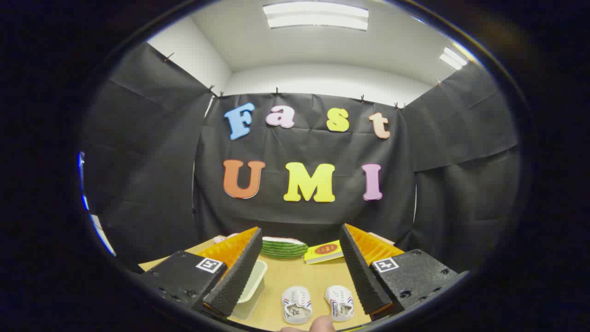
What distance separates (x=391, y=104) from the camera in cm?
115.1

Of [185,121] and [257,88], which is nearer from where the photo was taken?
[185,121]

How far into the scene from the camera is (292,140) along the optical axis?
1.016 meters

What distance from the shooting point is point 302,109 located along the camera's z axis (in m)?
1.066

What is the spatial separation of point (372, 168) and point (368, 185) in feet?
0.473

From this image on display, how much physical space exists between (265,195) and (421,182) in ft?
3.744

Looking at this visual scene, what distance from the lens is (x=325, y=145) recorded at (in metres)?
1.000

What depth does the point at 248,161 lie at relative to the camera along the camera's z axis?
1.004 metres

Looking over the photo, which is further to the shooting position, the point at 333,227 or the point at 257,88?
the point at 257,88

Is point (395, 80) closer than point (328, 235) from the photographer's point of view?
No

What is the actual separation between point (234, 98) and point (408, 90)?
2.156m

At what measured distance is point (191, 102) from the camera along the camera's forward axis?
84.8 centimetres

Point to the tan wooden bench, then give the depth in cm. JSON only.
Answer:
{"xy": [295, 276], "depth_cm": 48.5}

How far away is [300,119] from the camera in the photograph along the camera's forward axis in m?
1.049

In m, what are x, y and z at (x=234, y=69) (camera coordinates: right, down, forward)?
(-0.972, -1.693, 1.584)

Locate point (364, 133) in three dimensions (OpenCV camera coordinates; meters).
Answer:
(0.484, -0.296, 1.004)

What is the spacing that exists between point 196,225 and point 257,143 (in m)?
0.934

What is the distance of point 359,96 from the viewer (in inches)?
46.65
